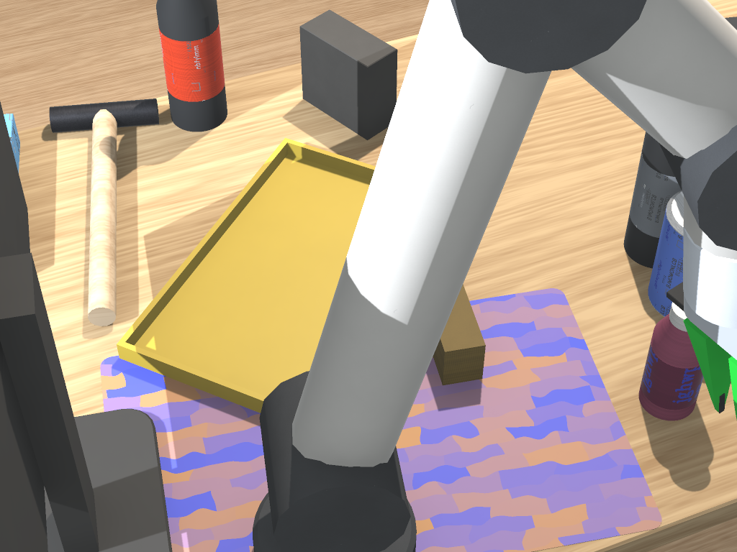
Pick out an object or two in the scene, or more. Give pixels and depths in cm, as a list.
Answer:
- hammer [103,188]: 126.8 cm
- box [348,73]: 131.9 cm

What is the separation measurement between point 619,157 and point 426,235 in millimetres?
655

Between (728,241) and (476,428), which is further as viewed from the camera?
(476,428)

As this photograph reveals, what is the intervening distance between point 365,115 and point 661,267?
0.356 metres

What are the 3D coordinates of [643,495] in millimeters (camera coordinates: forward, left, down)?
(1049, -221, 177)

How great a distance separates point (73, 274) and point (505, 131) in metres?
0.644

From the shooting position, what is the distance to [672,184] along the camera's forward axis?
115.2 centimetres

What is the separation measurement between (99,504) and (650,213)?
0.548 meters

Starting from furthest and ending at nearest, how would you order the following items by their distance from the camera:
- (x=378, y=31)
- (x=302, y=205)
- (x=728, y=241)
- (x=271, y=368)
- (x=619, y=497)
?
(x=378, y=31) → (x=302, y=205) → (x=271, y=368) → (x=619, y=497) → (x=728, y=241)

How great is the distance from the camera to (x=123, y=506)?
3.377 ft

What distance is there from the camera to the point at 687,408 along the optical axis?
1.096 m

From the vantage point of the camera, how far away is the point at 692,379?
1066mm

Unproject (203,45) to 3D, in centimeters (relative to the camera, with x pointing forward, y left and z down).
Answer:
(129.4, 16.4, -22.9)

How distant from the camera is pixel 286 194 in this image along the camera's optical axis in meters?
1.295

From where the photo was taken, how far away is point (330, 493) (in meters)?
0.867

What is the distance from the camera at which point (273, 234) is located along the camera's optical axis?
1255 millimetres

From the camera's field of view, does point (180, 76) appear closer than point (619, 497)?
No

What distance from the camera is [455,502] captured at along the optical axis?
1.044 metres
